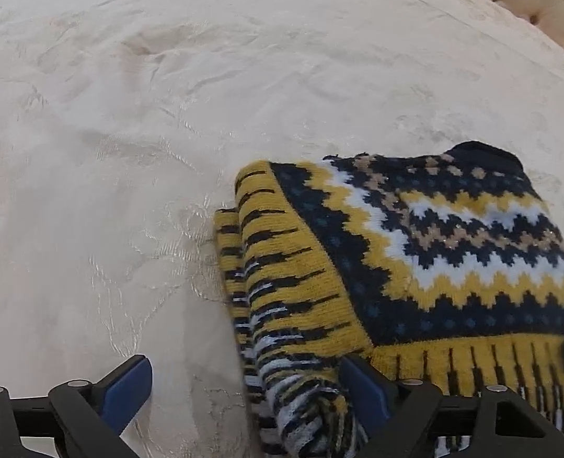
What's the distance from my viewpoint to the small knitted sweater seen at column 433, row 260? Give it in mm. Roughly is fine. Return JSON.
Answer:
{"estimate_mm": 180}
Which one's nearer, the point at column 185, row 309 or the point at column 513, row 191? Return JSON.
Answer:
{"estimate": "point at column 185, row 309"}
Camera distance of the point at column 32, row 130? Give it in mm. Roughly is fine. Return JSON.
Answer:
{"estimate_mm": 221}
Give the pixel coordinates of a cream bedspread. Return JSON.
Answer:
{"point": [68, 160]}
